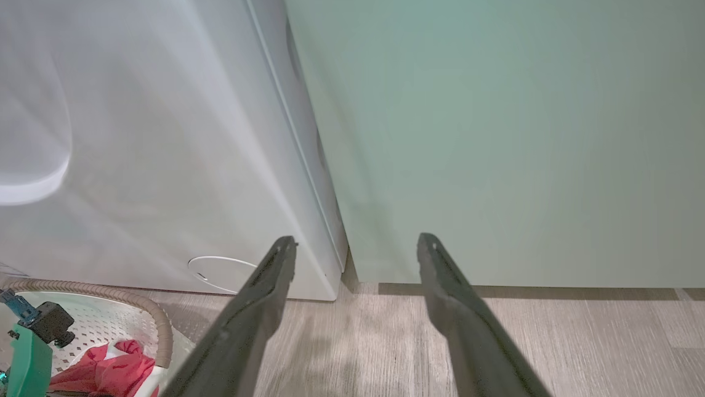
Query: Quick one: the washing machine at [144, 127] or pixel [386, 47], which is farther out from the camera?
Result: washing machine at [144, 127]
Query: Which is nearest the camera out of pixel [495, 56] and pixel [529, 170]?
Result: pixel [495, 56]
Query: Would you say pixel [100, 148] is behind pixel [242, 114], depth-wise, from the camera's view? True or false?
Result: True
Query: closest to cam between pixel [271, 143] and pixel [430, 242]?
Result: pixel [430, 242]
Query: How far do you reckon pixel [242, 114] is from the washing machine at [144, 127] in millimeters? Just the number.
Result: 64
